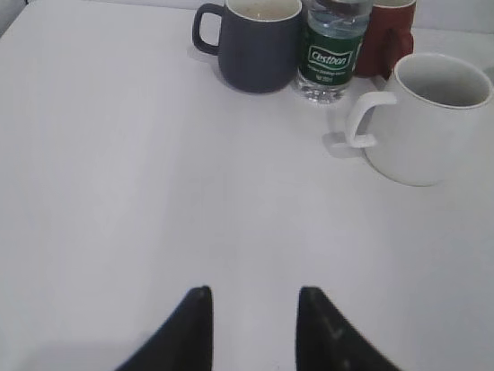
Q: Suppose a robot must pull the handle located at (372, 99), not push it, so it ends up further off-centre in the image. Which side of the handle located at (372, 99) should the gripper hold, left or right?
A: right
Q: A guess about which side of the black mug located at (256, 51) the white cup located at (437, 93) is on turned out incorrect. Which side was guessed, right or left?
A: left
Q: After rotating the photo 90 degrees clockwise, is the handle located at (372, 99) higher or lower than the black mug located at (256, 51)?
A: lower
